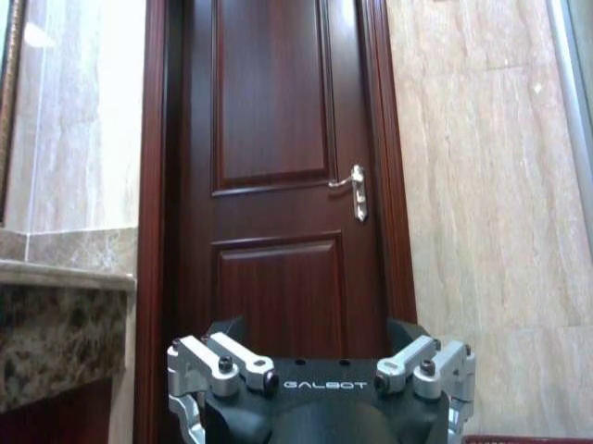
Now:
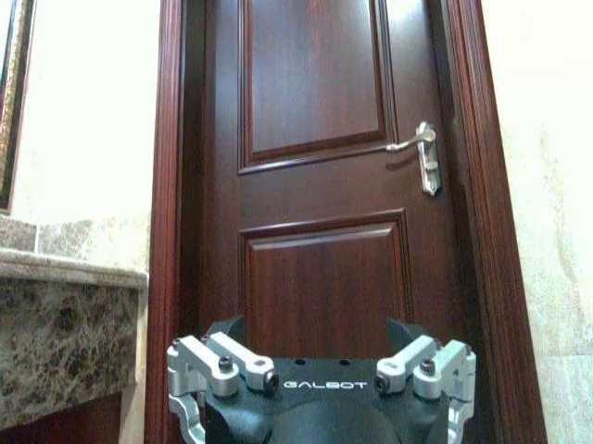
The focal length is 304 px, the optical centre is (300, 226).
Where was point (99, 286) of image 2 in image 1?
[100, 290]
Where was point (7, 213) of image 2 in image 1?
[2, 225]
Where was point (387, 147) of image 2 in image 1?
[329, 183]
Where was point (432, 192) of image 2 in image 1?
[361, 219]
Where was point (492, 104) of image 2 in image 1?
[400, 161]
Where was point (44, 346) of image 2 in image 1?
[63, 338]
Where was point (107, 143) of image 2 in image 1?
[95, 166]
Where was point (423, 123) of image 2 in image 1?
[357, 167]
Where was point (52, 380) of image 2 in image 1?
[68, 364]
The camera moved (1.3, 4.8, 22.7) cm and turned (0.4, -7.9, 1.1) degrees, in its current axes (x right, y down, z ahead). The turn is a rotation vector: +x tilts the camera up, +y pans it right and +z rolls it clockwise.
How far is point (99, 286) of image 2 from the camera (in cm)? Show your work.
In image 1: (100, 290)
Lens distortion: small, but non-square pixels can throw off triangulation
Depth by eye ≈ 66.0 cm
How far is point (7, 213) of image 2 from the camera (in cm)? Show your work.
In image 1: (2, 225)
Lens distortion: small
With the camera's turn undone = (2, 225) rotated by (-0.4, 7.9, -1.1) degrees = (75, 232)
Disparity in x = 75 - 7 = 68 px
Pixels from centre = 75 - 300 = -225 px
Depth = (focal length · move right - pixels from centre · move ahead) / disparity = (304 · 1.3 - (-225) · 22.7) / 68 = (395.2 - (-5107.5)) / 68 = 5502.7 / 68 = 80.9 cm
